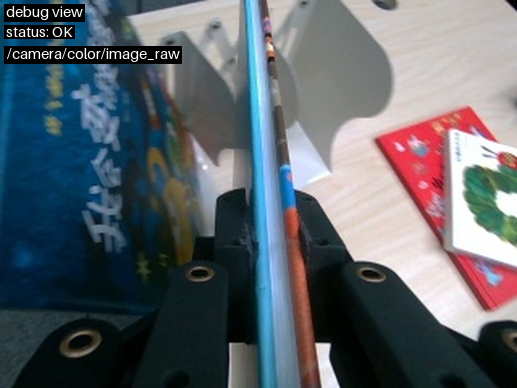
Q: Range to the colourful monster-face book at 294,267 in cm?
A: Around 7.7 centimetres
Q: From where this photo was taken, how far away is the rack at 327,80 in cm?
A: Around 39.6 centimetres
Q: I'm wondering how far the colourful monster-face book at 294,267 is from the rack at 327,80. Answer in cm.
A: Around 35.6 centimetres
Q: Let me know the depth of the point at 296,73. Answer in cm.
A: Around 43.7 centimetres
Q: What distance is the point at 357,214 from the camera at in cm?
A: Around 44.1 centimetres
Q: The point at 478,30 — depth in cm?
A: Around 64.8 centimetres
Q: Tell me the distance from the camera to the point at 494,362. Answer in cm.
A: Around 5.8 centimetres
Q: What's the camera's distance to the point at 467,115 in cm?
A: Around 53.7 centimetres
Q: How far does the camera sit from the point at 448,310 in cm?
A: Around 41.3 centimetres
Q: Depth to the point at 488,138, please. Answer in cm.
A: Around 52.6 centimetres
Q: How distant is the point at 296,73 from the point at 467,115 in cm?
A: Around 28.1 centimetres
